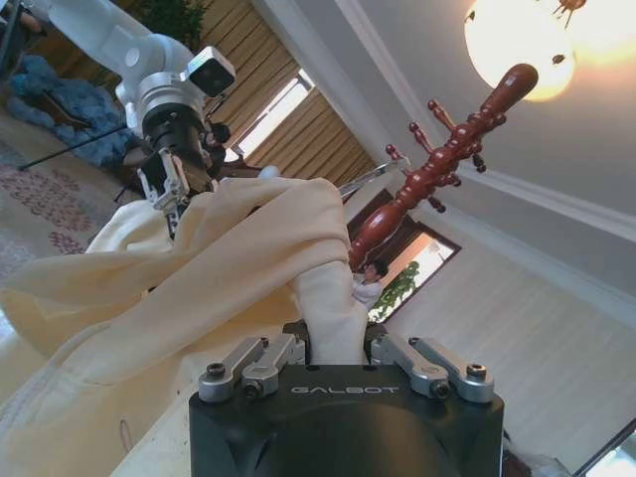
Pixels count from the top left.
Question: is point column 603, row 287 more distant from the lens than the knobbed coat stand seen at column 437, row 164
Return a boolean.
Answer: True

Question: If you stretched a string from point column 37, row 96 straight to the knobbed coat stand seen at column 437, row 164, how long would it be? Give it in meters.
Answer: ~3.61 meters

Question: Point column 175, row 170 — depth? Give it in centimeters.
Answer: ~36 centimeters

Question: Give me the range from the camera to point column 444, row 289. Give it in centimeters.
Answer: ~468 centimeters

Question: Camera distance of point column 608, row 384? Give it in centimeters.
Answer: ~308 centimeters

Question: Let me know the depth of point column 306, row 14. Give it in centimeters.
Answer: ~410 centimeters

